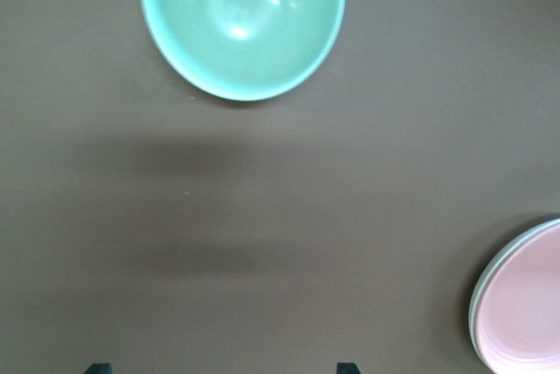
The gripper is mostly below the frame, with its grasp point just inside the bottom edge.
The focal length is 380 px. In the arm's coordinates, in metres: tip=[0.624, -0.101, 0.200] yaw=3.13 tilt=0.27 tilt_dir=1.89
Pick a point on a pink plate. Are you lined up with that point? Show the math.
Pink plate: pixel (515, 302)
Going straight down, the gripper lands at: (217, 221)
Offset right in the image ≈ 0.318 m
Offset up in the image ≈ -0.106 m
Image right, in the arm's axes = (cos(yaw), sin(yaw)) = (cos(3.13), sin(3.13)) = (-1.000, 0.012)
Image up, in the arm's axes = (-sin(yaw), cos(yaw)) = (-0.012, -1.000)
Move = offset right × image right + offset up × image up = 0.318 × (-1.000, 0.012) + (-0.106) × (-0.012, -1.000) = (-0.317, 0.110) m
New position = tip + move = (0.624, -0.101) + (-0.317, 0.110) = (0.307, 0.009) m
Distance to move = √((-0.317)² + 0.110²) = 0.336 m
Lined up (within 0.02 m)? 0.336 ≥ 0.02, so no
